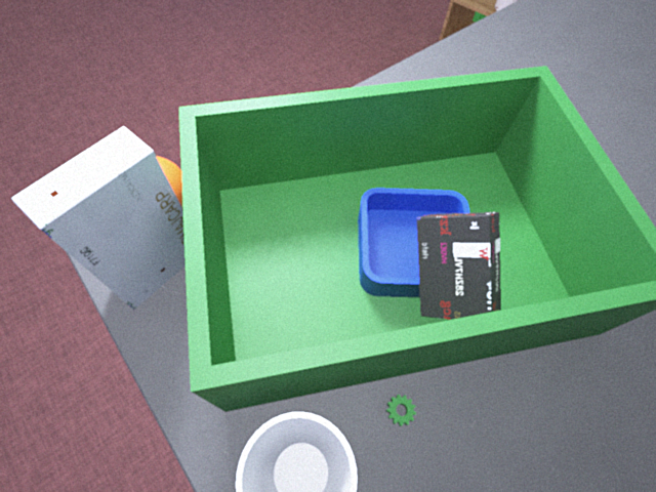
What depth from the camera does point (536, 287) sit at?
43.4 cm

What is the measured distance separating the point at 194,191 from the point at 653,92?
667mm

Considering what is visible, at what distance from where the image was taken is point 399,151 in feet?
1.580

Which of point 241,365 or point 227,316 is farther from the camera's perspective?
point 227,316

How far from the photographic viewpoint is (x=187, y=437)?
0.357 meters

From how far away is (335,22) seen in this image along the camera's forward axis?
6.127 ft

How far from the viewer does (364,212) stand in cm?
42.8

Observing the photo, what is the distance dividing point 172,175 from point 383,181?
0.792 ft

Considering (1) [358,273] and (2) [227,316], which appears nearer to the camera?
(2) [227,316]

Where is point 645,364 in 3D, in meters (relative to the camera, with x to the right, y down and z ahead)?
(0.316, 0.118, 0.402)

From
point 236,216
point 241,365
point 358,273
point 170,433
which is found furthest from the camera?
point 236,216

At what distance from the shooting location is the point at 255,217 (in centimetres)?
46.3

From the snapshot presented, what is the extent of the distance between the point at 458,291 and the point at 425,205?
13.5 cm

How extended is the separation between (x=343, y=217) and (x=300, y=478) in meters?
0.265

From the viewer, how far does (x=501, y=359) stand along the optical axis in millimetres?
399

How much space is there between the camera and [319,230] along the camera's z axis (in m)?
0.458

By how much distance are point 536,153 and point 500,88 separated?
0.269 ft

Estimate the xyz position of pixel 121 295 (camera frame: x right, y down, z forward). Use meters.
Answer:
(-0.194, 0.047, 0.379)

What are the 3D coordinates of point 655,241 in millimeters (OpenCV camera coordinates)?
(267, -4, 329)

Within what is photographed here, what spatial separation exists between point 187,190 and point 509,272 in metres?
0.342

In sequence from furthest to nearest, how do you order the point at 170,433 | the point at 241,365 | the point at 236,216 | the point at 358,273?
the point at 236,216
the point at 358,273
the point at 170,433
the point at 241,365

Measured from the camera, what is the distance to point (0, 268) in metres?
1.233

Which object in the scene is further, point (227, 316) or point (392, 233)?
point (392, 233)
